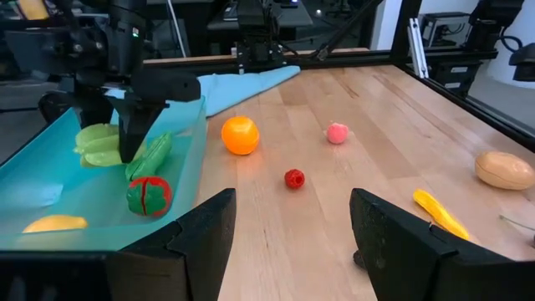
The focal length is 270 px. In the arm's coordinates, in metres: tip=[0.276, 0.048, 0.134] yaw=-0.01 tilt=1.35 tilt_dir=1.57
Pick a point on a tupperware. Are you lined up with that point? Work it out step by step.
Tupperware: pixel (50, 196)
Going straight down, the gripper lands: below the picture
Gap right in the picture ≈ -0.281 m
Gap up in the picture ≈ 0.159 m
Picture right, in the arm's axes = (cos(yaw), sin(yaw)) = (cos(-0.01), sin(-0.01)) = (1.000, -0.010)
Picture up, in the arm's axes = (-sin(yaw), cos(yaw)) = (0.010, 1.000)
Move = gap right × picture right + gap up × picture up = -0.281 × (1.000, -0.010) + 0.159 × (0.010, 1.000) = (-0.279, 0.162) m
Goal = tip + move = (0.276, 0.048) + (-0.279, 0.162) = (-0.003, 0.210) m
Distance to move = √((-0.279)² + 0.162²) = 0.323 m
Lined up (within 0.02 m)? 0.323 ≥ 0.02, so no
